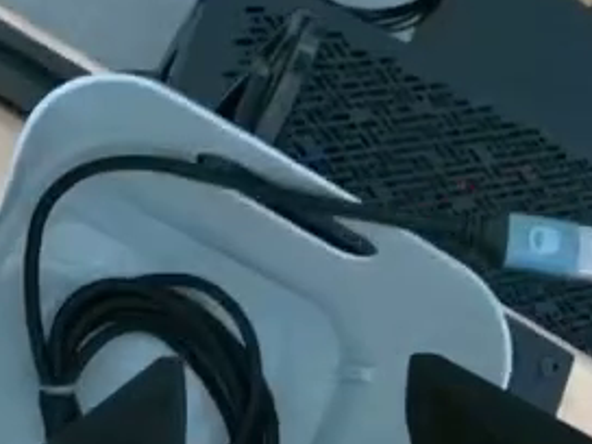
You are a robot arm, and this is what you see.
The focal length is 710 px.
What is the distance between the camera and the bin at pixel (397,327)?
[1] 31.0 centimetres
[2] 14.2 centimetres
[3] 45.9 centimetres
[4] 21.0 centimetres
[4]

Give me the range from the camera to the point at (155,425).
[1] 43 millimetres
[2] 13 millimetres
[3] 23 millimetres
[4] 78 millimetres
[4]

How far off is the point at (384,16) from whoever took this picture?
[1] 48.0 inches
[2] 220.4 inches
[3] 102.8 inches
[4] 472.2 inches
[1]

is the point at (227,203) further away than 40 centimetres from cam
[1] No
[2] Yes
[1]

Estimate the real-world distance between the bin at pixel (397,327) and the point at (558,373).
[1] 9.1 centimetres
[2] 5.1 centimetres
[1]

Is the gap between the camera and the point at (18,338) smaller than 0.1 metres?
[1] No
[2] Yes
[1]

